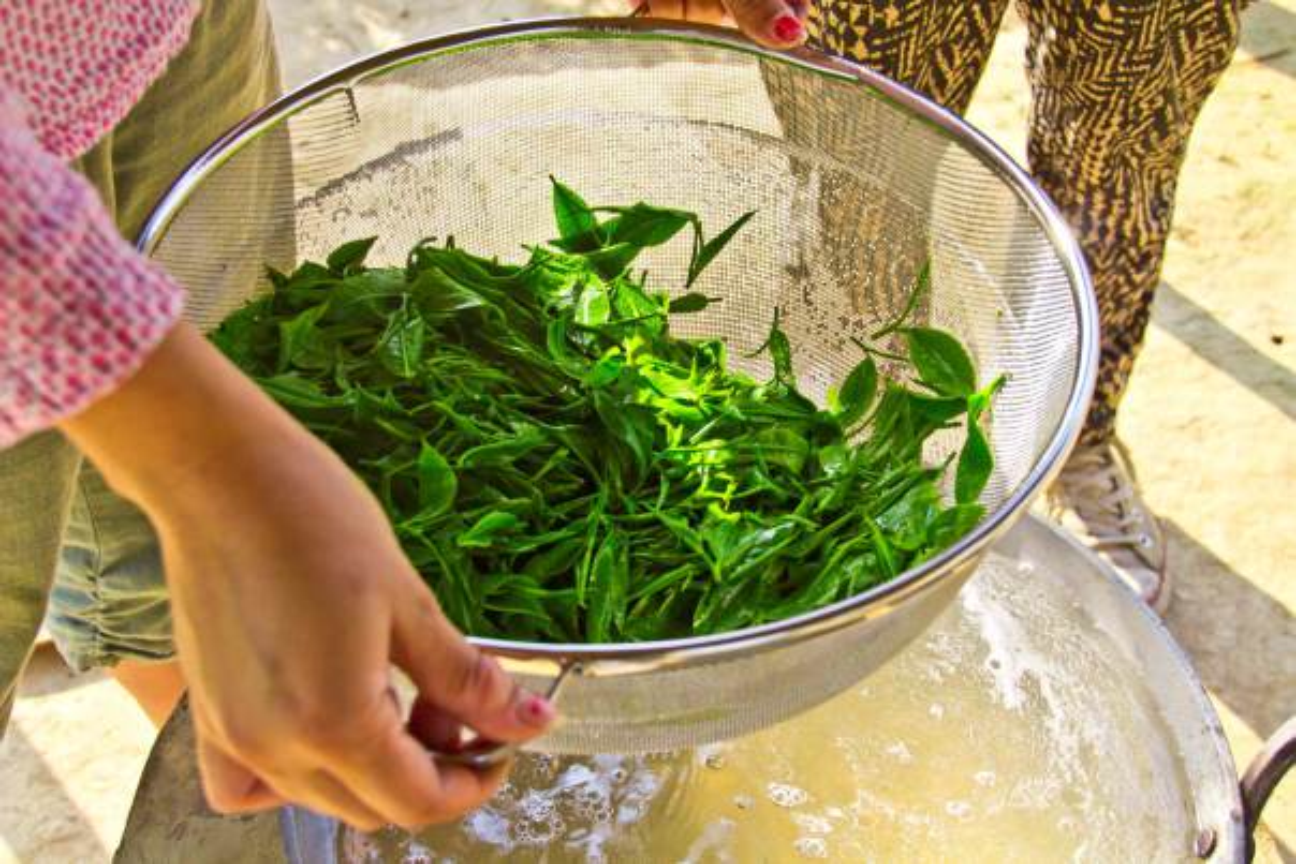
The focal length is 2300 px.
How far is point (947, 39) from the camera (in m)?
1.095
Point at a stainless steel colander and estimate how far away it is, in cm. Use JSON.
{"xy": [797, 258], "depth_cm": 97.4}
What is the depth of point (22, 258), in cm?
57.5
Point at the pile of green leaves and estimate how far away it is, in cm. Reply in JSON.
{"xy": [612, 434], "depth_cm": 83.6}
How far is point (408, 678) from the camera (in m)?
0.637
